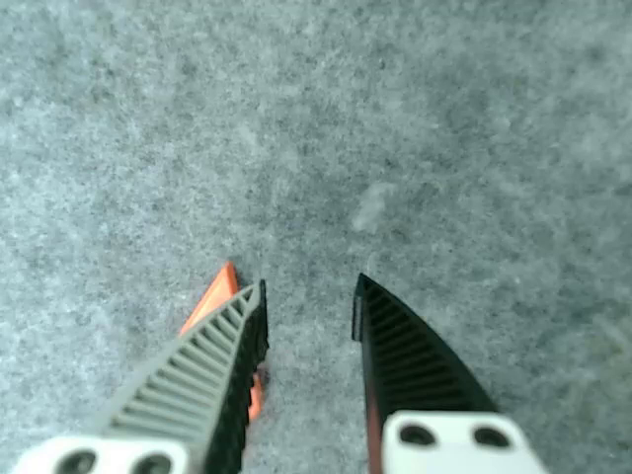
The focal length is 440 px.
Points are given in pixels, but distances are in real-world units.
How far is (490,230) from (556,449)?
0.269ft

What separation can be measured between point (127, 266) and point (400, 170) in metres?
0.089

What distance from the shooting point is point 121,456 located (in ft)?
0.229

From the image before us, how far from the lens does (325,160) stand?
0.131 meters

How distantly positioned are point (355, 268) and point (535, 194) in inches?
2.28

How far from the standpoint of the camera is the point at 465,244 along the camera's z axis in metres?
0.137

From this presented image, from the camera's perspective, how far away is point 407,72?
125mm

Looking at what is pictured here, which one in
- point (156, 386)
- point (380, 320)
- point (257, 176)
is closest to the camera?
point (156, 386)

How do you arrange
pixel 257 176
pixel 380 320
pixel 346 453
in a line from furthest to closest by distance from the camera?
1. pixel 346 453
2. pixel 257 176
3. pixel 380 320

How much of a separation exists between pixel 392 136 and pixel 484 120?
0.087ft

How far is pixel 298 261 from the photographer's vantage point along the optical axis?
139mm

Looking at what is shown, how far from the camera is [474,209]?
13.5 centimetres

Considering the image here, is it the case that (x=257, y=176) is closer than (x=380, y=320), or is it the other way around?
(x=380, y=320)

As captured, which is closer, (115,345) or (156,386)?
(156,386)

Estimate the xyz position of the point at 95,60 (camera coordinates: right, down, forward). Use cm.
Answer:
(-6.1, -5.0, 12.6)

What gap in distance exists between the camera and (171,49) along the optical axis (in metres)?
0.125

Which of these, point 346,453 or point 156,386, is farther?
point 346,453

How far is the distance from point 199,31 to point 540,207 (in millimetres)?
111

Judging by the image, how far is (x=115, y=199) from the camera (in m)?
0.135

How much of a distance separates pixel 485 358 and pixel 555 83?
0.086 metres

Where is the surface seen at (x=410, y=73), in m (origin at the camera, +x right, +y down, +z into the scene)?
(0.027, -0.046, 0.126)

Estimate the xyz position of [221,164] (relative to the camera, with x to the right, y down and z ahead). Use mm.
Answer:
(-27, -22, 132)

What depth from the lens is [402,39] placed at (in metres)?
0.123
